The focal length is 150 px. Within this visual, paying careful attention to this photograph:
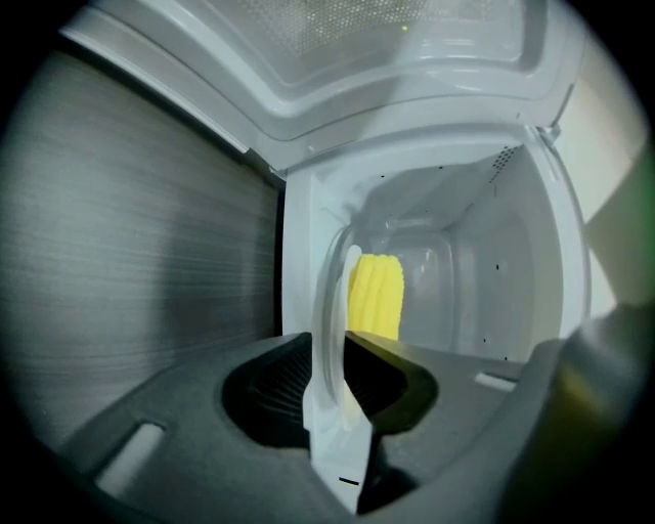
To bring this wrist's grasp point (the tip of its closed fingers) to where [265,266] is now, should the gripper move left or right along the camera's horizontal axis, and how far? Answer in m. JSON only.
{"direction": "left", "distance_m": 0.062}

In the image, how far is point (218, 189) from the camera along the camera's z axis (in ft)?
0.300

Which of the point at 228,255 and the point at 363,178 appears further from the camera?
the point at 363,178

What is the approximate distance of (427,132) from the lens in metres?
0.075

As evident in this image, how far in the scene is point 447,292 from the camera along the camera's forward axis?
27.0cm

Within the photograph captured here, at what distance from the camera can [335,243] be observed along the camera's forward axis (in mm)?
143

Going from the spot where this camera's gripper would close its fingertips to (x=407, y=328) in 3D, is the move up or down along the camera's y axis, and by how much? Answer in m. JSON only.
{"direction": "down", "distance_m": 0.097}

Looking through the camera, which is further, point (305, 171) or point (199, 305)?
point (305, 171)

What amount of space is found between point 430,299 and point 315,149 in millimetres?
338

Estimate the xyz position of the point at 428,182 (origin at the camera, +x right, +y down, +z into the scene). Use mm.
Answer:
(113, -87, 146)

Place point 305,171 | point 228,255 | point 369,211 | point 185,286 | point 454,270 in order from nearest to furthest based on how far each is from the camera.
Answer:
point 185,286
point 228,255
point 305,171
point 369,211
point 454,270

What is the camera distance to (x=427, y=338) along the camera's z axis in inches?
11.07

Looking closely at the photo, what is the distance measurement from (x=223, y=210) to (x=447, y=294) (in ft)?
1.254

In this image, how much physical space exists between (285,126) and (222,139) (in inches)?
1.87

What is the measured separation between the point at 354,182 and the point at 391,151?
4.9cm

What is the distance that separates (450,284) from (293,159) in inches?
13.68

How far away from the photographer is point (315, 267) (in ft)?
0.388

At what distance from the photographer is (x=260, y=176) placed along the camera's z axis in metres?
0.124

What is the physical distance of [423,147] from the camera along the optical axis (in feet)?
0.284

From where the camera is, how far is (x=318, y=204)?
5.05 inches

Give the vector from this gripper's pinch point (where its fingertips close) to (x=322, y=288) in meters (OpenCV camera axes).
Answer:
(-0.012, -0.031, 0.010)

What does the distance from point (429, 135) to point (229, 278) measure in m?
0.172

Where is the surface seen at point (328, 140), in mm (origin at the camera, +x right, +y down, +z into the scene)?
(0, -85, 93)

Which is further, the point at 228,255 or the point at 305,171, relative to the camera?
the point at 305,171

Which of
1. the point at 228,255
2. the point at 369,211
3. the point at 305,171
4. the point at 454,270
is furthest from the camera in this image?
the point at 454,270

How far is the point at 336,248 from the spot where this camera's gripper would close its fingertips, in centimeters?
7.0

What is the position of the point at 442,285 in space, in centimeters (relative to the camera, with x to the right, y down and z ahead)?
(23.9, 5.2, 27.7)
